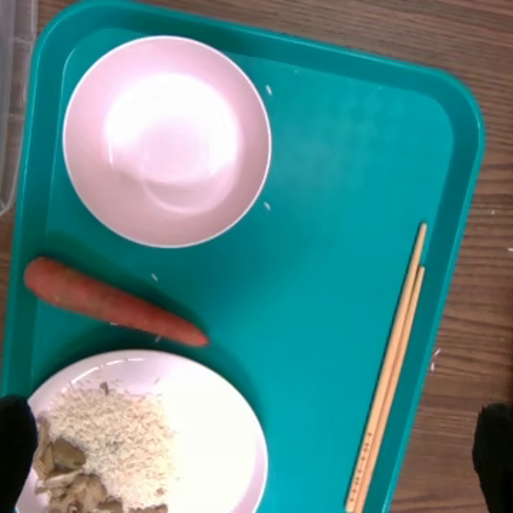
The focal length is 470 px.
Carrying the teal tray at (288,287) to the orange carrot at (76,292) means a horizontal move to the left in the frame.
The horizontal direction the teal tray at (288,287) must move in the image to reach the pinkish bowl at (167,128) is left.
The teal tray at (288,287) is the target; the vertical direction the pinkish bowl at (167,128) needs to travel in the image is down.
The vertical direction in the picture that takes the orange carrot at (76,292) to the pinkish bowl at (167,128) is up.
